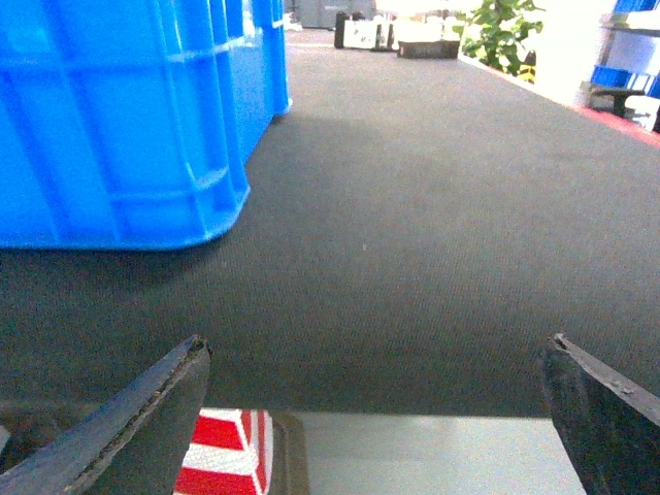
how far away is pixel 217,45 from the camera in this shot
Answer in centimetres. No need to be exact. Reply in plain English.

From the viewpoint of this photo, pixel 217,45 is 19 cm away.

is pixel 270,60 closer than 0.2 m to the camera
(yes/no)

no

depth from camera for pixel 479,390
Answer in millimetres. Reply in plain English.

The range from the camera to pixel 479,390 is 193 mm.

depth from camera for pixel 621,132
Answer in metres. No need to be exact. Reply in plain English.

From the lens, pixel 621,132 is about 0.49 m away.

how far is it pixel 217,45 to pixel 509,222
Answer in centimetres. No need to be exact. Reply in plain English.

The Euclidean distance from pixel 217,45 to pixel 509,222 measures 20 cm.

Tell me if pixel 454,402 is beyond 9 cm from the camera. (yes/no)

yes

